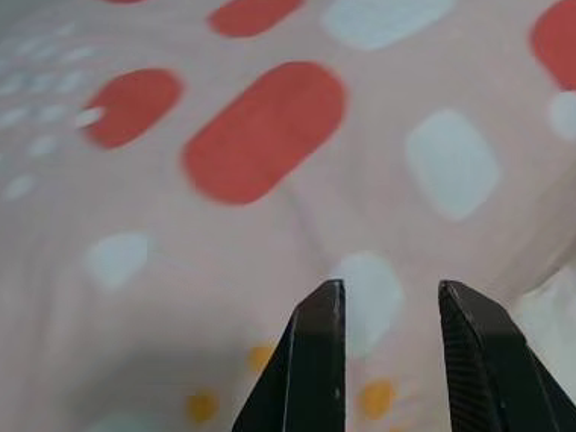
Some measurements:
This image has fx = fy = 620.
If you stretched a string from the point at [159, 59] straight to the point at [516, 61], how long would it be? 168 mm
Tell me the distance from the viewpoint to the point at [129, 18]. 334 mm
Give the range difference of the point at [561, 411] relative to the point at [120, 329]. -166 mm
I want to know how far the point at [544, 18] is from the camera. 276 mm
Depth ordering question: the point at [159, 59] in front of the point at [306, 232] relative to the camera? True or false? false
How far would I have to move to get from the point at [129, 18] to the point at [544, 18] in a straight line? 211 mm
